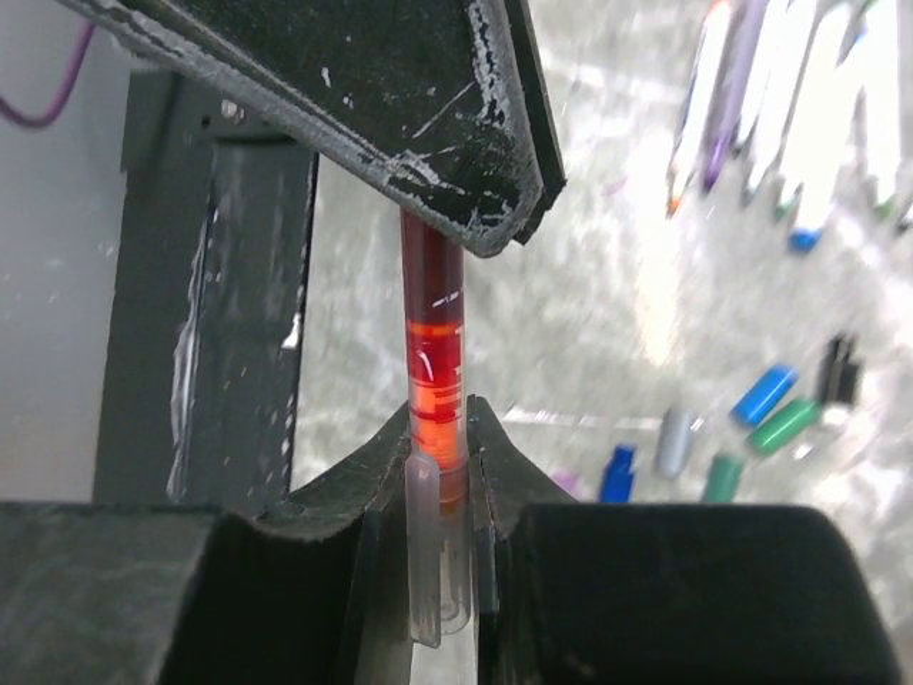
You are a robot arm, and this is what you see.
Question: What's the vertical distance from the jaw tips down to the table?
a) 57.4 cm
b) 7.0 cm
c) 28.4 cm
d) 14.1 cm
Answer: d

